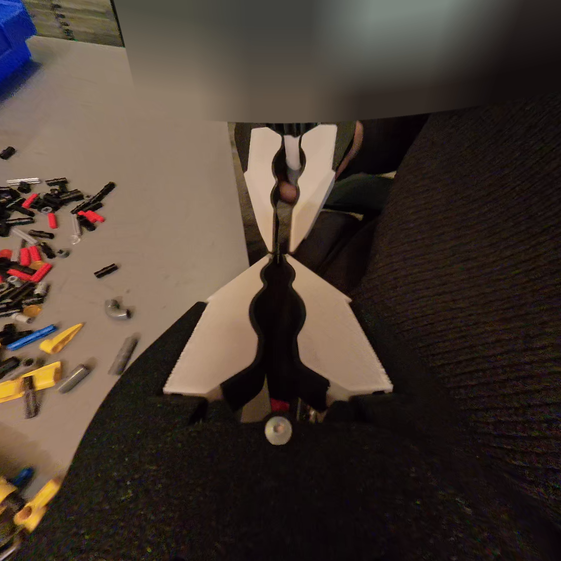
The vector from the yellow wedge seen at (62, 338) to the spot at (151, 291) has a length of 6.0 centimeters.
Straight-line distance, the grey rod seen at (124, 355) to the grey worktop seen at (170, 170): 20.4 centimeters.
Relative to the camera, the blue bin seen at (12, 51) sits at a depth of 29.1 centimeters.
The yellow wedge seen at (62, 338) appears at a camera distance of 15.3 centimeters.
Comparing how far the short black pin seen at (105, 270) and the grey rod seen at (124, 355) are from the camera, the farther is the short black pin.
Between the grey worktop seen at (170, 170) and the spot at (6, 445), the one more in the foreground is the spot at (6, 445).
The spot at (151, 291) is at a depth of 18.6 centimeters.
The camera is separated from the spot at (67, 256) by 19.0 centimeters.
